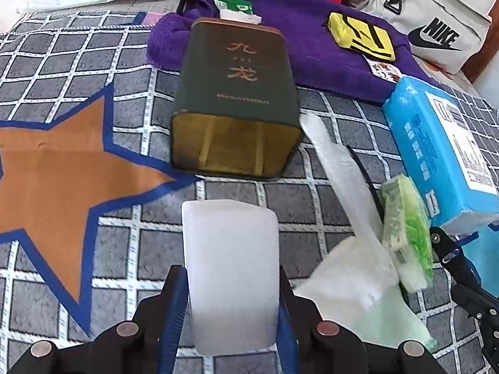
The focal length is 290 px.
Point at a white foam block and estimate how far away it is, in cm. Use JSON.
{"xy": [229, 237], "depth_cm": 9.5}
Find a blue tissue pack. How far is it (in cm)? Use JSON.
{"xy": [442, 158], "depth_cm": 19.8}
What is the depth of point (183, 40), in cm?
22.8
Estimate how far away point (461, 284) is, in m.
0.178
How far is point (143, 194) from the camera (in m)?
0.191
